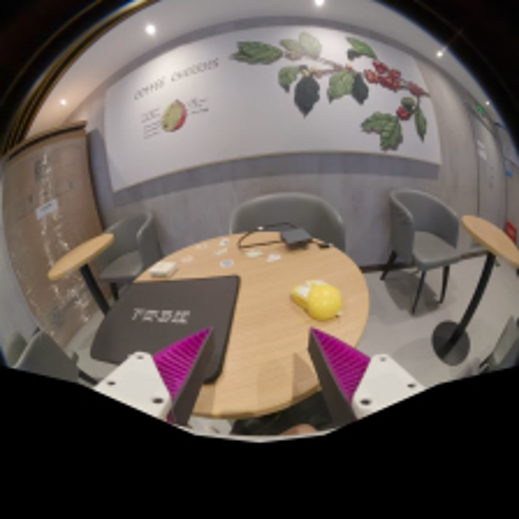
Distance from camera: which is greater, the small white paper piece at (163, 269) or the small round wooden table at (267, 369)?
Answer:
small white paper piece
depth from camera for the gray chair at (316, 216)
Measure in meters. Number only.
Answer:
1.178
